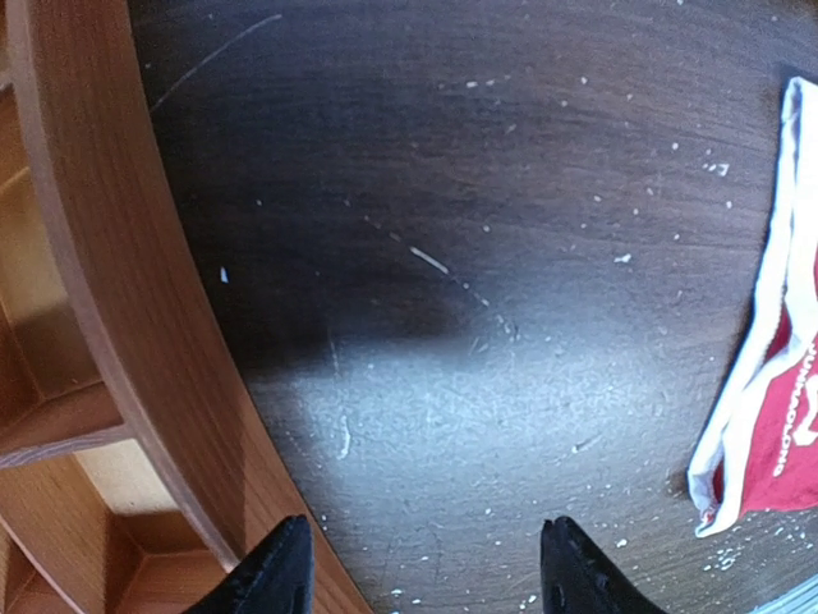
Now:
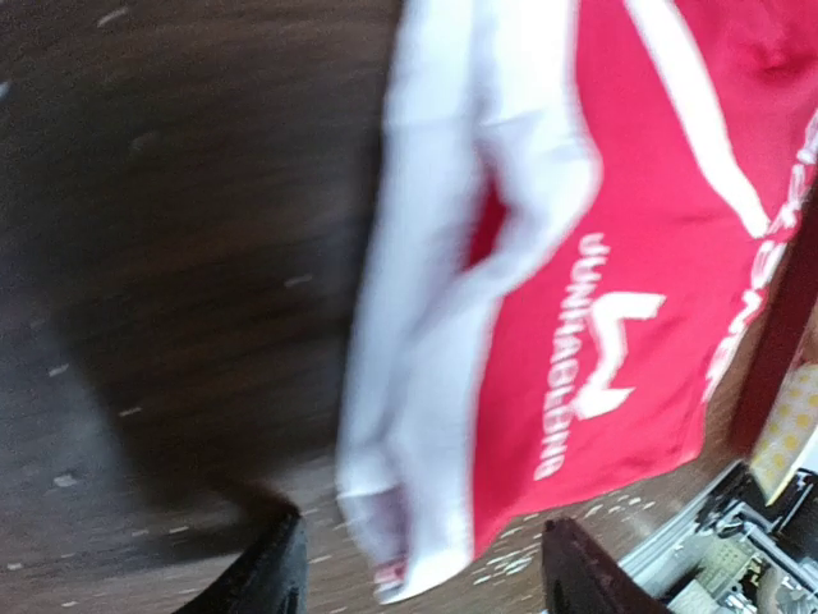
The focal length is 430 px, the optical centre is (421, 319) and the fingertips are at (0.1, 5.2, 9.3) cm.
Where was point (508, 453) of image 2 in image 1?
[763, 456]
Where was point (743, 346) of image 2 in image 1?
out of view
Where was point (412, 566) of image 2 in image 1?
[718, 513]
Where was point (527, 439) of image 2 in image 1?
[772, 450]
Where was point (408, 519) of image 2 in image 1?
[719, 487]
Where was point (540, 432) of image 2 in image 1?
[779, 446]
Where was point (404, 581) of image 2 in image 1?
[713, 521]
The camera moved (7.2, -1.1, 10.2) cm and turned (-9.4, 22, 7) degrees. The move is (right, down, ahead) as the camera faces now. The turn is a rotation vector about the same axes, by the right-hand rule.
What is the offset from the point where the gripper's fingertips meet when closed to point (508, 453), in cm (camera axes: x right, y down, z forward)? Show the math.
Match in image 1: (763, 456)
Lens distortion: too large to triangulate
Depth by eye ≈ 10.2 cm
Right of the camera ≈ 2.2 cm
Down from the camera ≈ 3.3 cm
From the fingertips = (right, down, depth) − fingertips = (2.2, 3.3, 10.2) − (0.1, 5.2, 9.3) = (2.1, -1.9, 0.9) cm
Is that point where the fingertips would close? no
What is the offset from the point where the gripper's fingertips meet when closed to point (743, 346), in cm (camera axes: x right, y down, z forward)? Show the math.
Match in image 1: out of view, so can't triangulate
Depth by eye ≈ 19.5 cm
Right of the camera ≈ 18.1 cm
Down from the camera ≈ 1.5 cm
From the fingertips = (right, down, depth) − fingertips = (18.1, 1.5, 19.5) − (0.1, 5.2, 9.3) = (18.0, -3.7, 10.2) cm
Is that point where the fingertips would close? no
